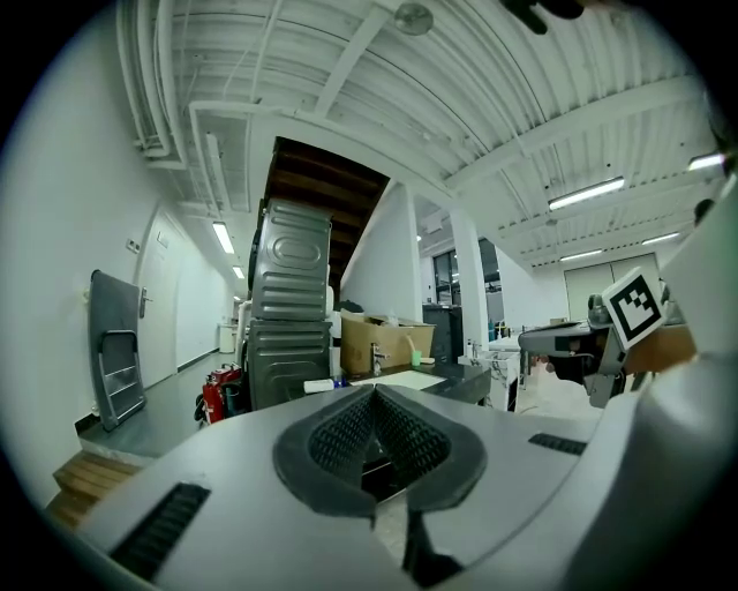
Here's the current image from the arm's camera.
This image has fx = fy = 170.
How much more distant than the spot at column 253, row 357 is the spot at column 518, row 268 (m)?
3.51

Estimate depth: the spot at column 371, row 246. I need it in m.
2.28

am i right that the spot at column 482, row 206 is further from camera than the spot at column 330, row 147
yes

Is it the case that the spot at column 400, row 165 is closer to the camera than the spot at column 507, row 209?
yes

